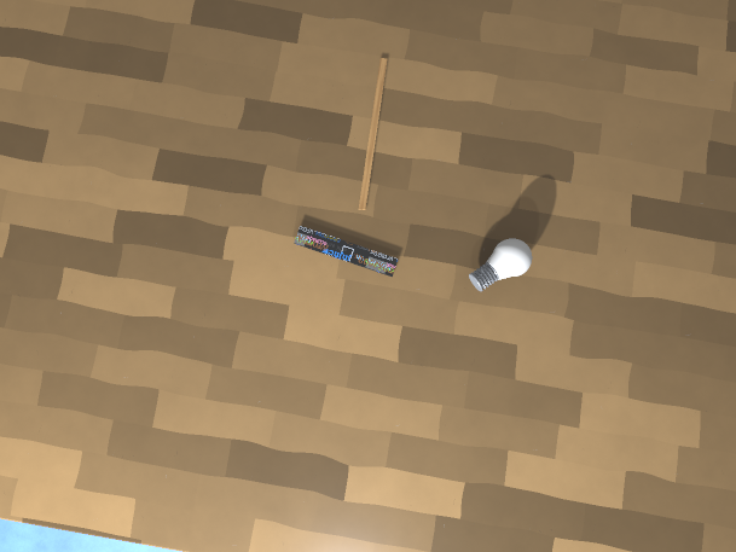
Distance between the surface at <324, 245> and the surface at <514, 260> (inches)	9 inches
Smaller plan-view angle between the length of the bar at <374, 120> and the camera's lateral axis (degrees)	82 degrees
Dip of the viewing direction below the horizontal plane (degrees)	82 degrees
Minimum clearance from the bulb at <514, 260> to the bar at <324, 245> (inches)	3 inches
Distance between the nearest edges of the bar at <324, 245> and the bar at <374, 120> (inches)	2 inches
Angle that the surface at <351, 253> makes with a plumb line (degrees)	89 degrees
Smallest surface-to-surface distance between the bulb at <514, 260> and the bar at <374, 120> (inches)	6 inches
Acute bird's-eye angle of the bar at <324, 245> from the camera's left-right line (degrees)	19 degrees
